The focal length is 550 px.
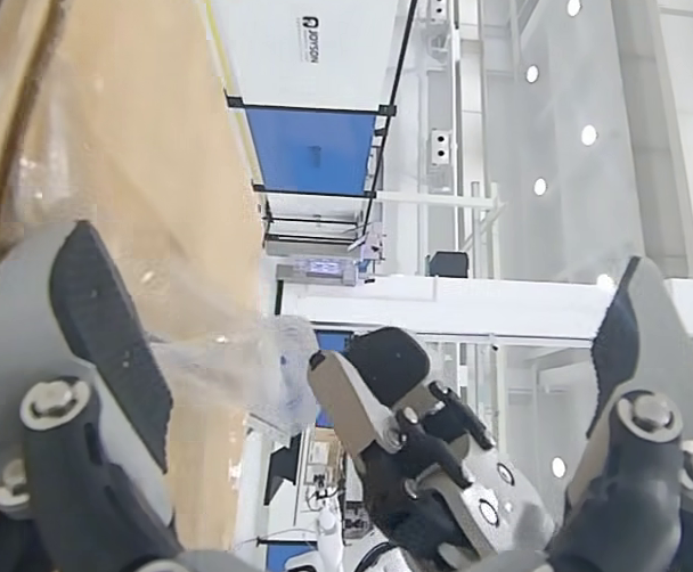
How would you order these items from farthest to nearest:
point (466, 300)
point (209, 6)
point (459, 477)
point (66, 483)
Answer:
point (466, 300) → point (209, 6) → point (459, 477) → point (66, 483)

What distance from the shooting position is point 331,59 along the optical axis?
10.062ft

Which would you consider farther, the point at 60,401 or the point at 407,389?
the point at 407,389

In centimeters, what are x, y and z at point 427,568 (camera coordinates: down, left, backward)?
(11.8, -3.4, -23.3)

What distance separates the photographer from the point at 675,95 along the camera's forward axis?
23.208 feet

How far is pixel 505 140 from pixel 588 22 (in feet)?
7.512

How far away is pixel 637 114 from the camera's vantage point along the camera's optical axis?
7989mm

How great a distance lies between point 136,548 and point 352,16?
3.004 meters

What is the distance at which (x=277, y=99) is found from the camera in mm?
3497

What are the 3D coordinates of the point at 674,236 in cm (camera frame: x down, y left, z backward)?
(-69.6, -468.1, -754.1)

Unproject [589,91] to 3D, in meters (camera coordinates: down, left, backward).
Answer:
(-3.168, -3.976, -8.507)

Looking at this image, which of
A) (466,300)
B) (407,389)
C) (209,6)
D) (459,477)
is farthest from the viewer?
(466,300)

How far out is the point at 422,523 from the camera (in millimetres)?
230

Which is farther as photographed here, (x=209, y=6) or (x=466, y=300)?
(x=466, y=300)

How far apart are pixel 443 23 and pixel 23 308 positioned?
9.710 metres

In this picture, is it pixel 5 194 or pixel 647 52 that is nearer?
pixel 5 194

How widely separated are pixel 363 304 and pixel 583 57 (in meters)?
5.632

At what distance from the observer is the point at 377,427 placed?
250mm

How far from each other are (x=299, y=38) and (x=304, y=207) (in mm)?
2516

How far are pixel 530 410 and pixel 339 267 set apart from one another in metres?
4.871

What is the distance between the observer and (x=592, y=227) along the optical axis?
863.1cm

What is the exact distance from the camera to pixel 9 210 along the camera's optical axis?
0.298 ft

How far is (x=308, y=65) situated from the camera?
312.4cm
